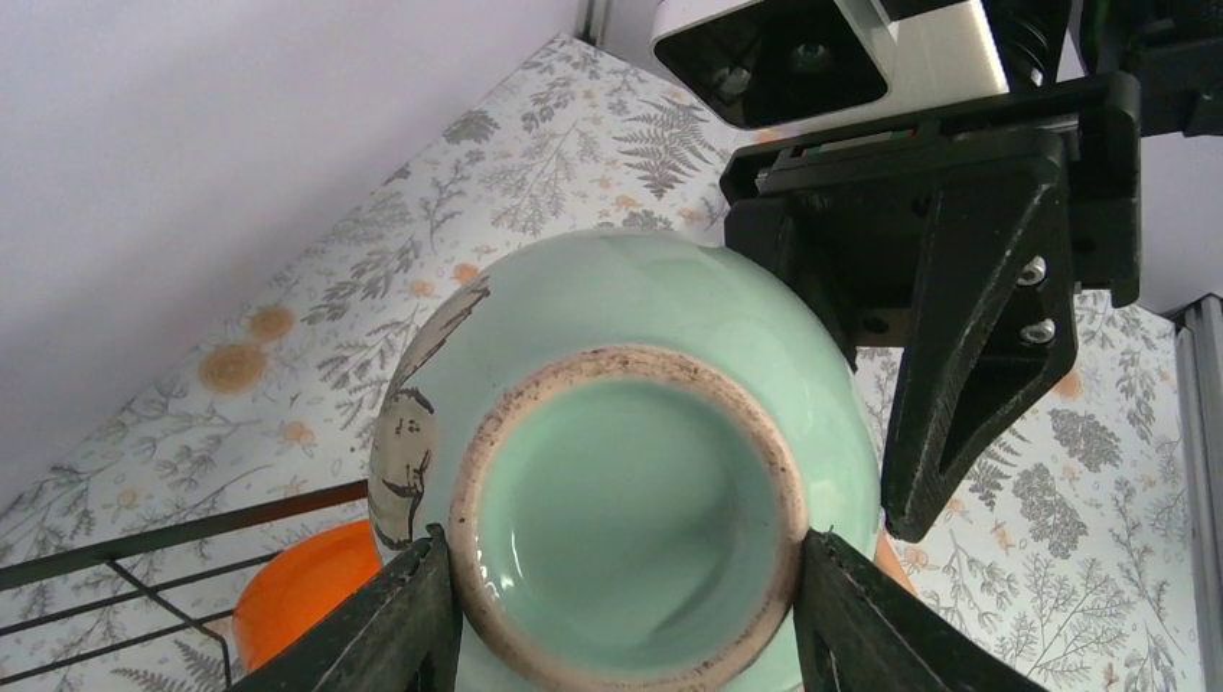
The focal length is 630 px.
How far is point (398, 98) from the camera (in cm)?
49.3
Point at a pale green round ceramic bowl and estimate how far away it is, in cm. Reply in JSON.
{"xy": [622, 436], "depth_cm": 9.7}
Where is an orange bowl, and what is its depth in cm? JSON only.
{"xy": [320, 570], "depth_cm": 25.0}
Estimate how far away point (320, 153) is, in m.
0.44
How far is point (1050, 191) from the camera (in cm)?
12.6
